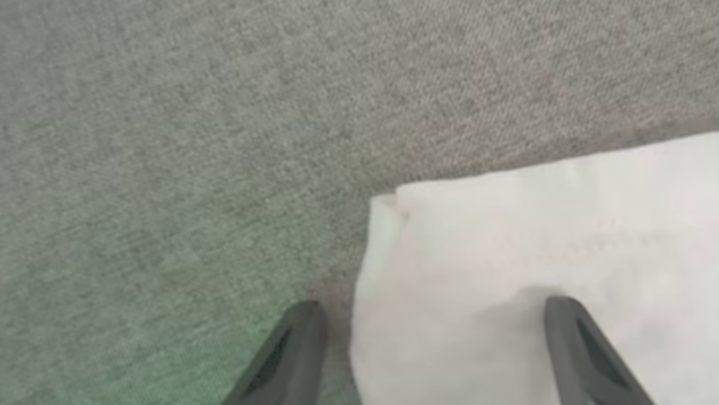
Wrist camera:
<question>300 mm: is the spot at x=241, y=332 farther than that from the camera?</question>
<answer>no</answer>
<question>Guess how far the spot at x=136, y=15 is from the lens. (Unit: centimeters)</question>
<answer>14.2 cm</answer>
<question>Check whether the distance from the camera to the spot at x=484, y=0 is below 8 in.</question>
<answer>yes</answer>
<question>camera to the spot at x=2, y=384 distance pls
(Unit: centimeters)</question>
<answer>12.1 cm</answer>
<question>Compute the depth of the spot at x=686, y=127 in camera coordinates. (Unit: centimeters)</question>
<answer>12.0 cm</answer>
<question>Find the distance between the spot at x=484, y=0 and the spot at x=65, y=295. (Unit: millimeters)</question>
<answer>115 mm</answer>
